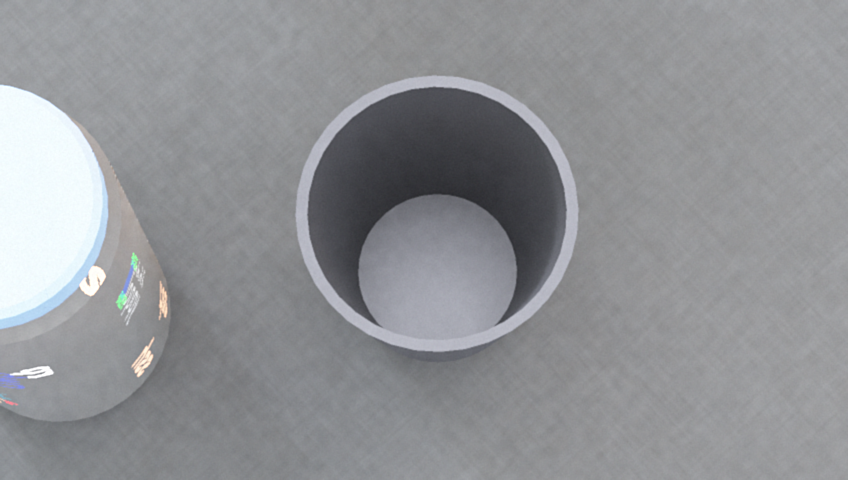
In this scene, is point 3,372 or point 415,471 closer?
point 3,372

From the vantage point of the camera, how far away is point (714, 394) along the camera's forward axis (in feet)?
2.65

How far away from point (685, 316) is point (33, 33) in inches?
8.14

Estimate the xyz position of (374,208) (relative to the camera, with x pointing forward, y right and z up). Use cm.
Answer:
(80.6, -1.4, 0.9)

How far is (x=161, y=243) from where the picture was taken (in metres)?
0.82

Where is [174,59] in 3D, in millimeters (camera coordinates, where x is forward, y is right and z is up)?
(830, -73, 53)

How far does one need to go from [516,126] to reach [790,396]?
124mm

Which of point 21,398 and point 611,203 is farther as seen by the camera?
point 611,203

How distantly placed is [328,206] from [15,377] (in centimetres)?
9.7

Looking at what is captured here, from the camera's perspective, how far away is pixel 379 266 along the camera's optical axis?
0.81 metres

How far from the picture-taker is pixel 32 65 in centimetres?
83.0

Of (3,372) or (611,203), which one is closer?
(3,372)

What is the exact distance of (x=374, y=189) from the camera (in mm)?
794

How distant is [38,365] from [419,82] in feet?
0.41

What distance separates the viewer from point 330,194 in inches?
29.97

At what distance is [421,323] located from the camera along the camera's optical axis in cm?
81.0

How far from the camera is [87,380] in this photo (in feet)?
2.47

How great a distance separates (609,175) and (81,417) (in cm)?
16.6

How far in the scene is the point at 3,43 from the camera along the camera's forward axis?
83.2cm

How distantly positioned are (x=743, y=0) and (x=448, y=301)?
125 mm

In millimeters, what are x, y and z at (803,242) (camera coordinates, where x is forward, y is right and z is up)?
(818, 109, -1)
